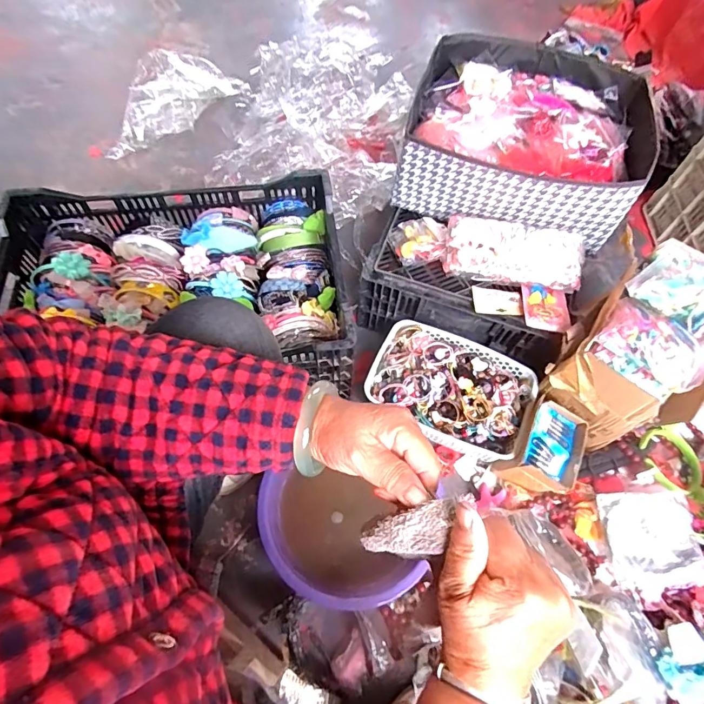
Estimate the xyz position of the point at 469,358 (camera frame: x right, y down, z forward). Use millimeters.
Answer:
(227, 13, 835)

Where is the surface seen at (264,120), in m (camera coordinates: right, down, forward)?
(-0.243, -0.642, 1.195)

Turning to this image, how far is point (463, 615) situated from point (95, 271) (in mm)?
875

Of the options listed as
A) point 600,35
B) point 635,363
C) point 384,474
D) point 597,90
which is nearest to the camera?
point 384,474

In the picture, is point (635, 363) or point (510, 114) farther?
point (510, 114)

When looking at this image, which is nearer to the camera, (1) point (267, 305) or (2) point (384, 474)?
(2) point (384, 474)

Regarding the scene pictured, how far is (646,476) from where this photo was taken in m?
0.780

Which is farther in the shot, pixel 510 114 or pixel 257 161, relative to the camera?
pixel 257 161

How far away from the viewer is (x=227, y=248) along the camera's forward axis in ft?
2.746

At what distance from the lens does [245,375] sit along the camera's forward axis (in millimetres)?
329

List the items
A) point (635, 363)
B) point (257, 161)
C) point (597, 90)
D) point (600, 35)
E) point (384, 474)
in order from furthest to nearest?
point (600, 35) > point (257, 161) > point (597, 90) > point (635, 363) > point (384, 474)

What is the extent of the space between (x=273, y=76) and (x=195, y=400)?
1.140 m

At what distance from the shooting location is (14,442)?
0.222 meters

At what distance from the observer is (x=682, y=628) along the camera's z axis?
66.3 cm

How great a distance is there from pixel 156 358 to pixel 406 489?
0.683ft

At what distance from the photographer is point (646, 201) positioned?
113.3cm

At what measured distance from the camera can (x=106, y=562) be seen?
22.5 centimetres

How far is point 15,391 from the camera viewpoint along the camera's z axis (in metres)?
0.263

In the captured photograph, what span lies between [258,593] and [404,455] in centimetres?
57.1

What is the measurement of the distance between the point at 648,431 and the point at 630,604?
0.315m

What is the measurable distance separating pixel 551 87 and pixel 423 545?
89.7 cm

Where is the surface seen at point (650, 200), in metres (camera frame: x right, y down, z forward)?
(0.775, -0.393, 1.120)

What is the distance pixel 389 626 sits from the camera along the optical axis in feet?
2.271
